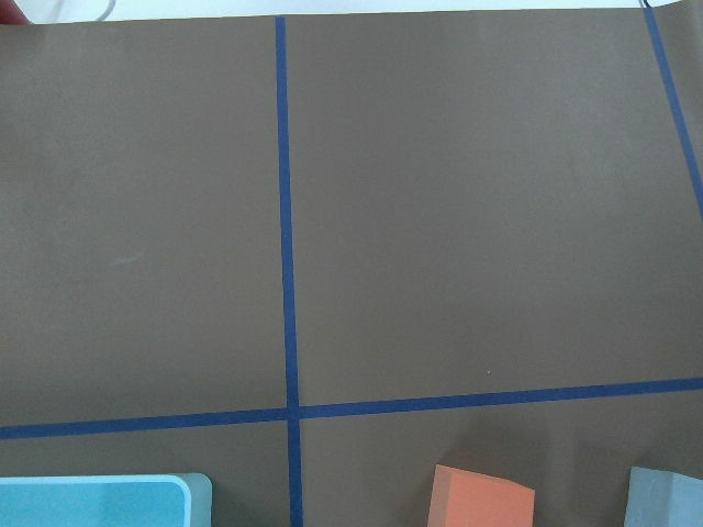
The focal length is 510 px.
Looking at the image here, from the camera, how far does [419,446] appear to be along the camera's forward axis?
42.2 cm

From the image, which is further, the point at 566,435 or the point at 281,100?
the point at 281,100

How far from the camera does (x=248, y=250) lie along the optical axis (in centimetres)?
46.1

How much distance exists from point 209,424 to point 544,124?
42.1 centimetres

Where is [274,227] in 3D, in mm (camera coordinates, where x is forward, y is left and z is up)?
(468, 71, 35)

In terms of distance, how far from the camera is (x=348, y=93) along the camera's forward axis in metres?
0.509

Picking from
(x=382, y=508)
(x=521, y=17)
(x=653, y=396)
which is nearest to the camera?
(x=382, y=508)

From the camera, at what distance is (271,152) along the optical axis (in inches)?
19.22

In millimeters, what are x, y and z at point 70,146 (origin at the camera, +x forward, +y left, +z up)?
(481, 266, 113)

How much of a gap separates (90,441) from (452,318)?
12.52 inches

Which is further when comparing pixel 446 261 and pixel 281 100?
pixel 281 100

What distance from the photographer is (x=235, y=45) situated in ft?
1.702

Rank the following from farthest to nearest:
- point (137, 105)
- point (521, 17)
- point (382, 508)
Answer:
point (521, 17) → point (137, 105) → point (382, 508)

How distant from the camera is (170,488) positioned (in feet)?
1.306

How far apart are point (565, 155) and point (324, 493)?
0.383m

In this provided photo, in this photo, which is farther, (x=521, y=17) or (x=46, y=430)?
(x=521, y=17)

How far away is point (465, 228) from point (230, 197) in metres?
0.221

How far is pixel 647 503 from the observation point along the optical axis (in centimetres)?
39.1

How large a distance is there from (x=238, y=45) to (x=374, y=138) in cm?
17.1

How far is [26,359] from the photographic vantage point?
0.428 meters

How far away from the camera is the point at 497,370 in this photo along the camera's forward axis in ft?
1.446

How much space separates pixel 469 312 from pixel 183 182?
0.288 m

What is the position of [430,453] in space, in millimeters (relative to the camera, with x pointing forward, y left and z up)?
(420, -65, -155)
